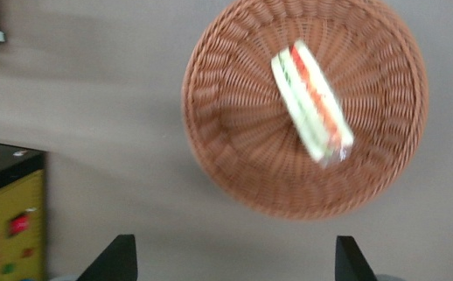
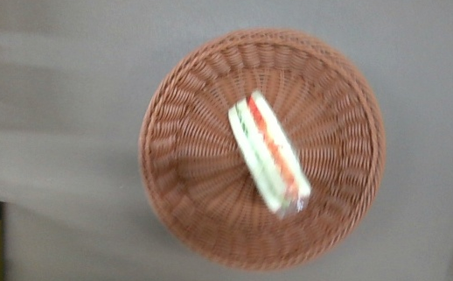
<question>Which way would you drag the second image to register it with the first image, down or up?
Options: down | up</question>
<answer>up</answer>
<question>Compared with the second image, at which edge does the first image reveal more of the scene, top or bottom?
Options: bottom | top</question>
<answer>bottom</answer>
